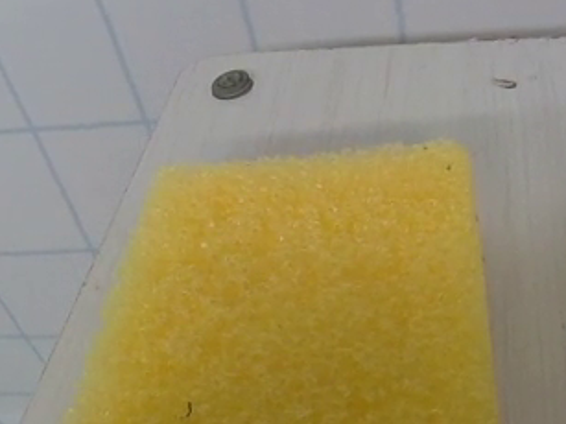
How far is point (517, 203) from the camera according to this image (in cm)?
16.2

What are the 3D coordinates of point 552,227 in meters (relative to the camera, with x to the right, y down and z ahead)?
(0.058, 0.003, 0.155)

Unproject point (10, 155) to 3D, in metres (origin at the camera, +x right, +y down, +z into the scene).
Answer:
(-0.141, -0.029, 0.379)

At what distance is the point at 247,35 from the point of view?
312 mm

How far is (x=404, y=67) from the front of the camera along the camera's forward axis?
209mm

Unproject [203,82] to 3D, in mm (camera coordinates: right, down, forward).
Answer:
(-24, -39, 221)

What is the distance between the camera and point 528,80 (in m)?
0.195

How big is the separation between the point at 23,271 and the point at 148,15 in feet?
0.672

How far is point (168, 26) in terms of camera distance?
314mm

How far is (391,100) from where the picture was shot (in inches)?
7.83

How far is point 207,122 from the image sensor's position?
0.673 feet

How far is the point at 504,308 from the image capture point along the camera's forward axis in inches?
5.56

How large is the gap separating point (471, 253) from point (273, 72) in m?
0.104

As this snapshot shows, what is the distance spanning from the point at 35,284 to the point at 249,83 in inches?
11.37

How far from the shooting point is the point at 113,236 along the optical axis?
0.571 ft

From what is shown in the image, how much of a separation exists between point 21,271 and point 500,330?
14.47 inches
